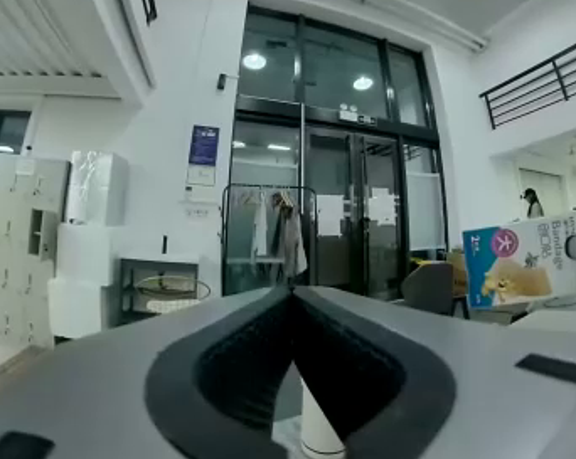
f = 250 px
Between the spot at (270, 279) and the spot at (368, 103), the one closer to the camera is the spot at (270, 279).
The camera sees the spot at (288, 158) at a depth of 3.13m.
Measured point to point, the spot at (317, 150) and the spot at (477, 32) are 4.78m apart.
Between the spot at (236, 209) and the spot at (477, 32), the nearer to the camera turns out to be the spot at (236, 209).
From the spot at (368, 103) to the spot at (236, 209) it is 2.68m.
The estimated depth of the spot at (317, 150) from the camera is 3.25m.
The range from the camera to the spot at (509, 148) is 3.51m.
As the crow flies, the spot at (270, 279) to the spot at (509, 148) is 4.60m.
